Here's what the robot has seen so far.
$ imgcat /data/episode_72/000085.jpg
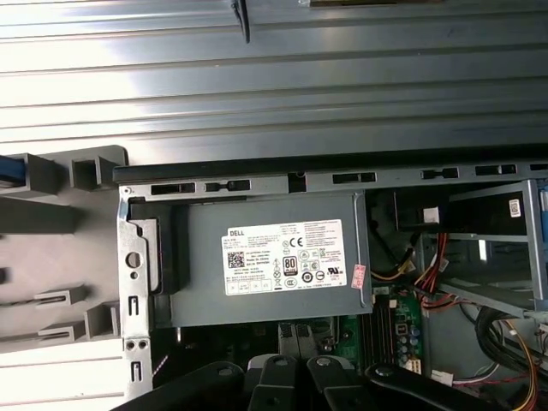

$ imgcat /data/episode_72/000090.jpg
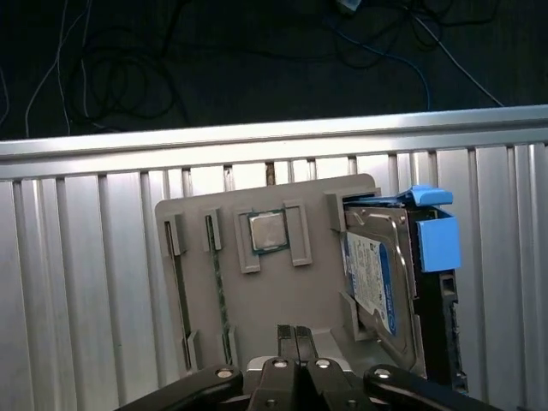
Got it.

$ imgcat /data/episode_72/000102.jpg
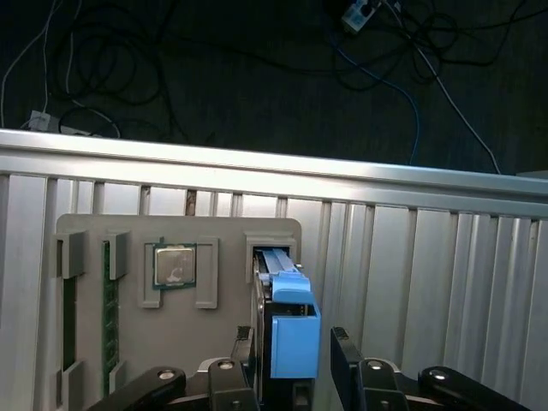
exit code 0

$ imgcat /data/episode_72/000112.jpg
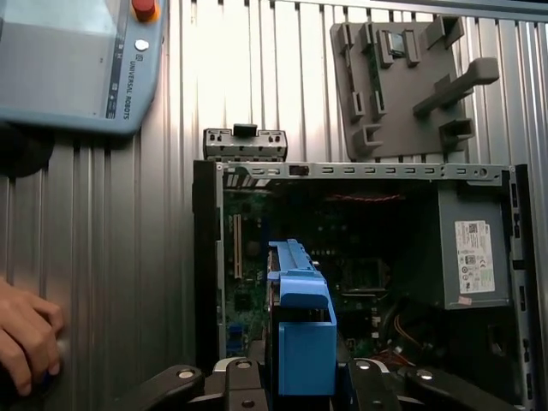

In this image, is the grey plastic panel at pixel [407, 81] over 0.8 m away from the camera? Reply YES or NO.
NO

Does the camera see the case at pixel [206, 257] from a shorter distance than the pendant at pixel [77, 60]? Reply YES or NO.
YES

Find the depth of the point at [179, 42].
0.492 m

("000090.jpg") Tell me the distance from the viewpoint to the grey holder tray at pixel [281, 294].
0.317 m

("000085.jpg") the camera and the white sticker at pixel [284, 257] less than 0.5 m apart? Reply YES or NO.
YES

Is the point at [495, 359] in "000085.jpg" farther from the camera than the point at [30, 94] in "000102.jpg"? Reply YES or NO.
NO

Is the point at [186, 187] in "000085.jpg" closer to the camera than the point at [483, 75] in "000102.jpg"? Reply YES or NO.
YES

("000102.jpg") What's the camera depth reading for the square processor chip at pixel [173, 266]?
0.276 m

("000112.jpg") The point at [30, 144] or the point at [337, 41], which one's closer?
the point at [30, 144]

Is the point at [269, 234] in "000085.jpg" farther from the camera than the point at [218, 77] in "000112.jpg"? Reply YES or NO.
NO

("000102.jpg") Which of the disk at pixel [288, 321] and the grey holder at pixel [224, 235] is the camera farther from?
the grey holder

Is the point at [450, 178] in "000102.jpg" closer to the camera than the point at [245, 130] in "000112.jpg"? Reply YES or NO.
YES

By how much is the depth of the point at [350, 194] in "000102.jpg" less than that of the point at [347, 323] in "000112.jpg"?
0.178 m

